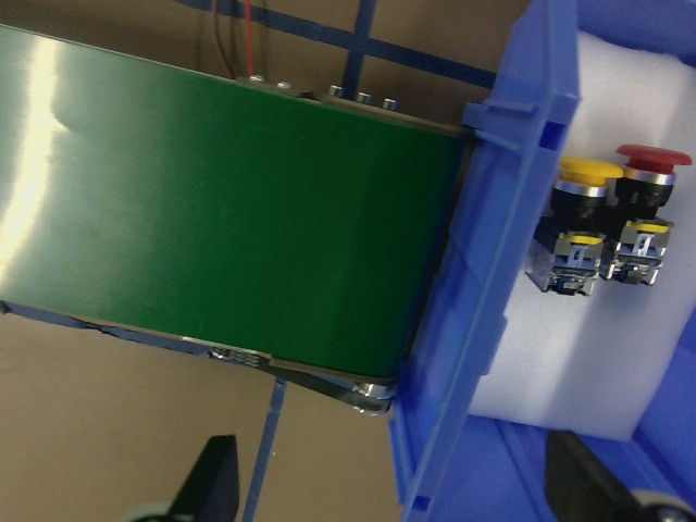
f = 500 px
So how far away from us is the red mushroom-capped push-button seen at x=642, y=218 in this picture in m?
0.296 m

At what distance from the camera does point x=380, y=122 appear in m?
0.255 m

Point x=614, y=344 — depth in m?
0.369 m

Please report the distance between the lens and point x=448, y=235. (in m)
0.296 m

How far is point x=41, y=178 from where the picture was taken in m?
0.266 m

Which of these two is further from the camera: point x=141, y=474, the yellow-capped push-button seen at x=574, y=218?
point x=141, y=474

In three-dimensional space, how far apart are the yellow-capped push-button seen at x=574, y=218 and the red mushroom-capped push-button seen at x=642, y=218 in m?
0.039 m

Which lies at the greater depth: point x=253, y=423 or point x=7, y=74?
point x=253, y=423

